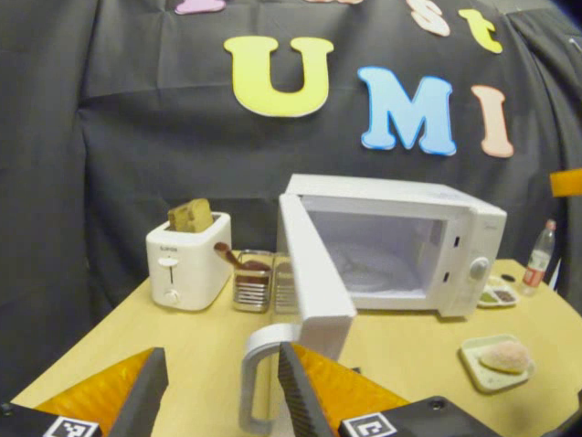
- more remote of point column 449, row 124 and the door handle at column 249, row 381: point column 449, row 124
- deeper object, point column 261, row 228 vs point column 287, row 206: point column 261, row 228
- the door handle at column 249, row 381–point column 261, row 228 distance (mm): 698
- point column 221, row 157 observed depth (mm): 838
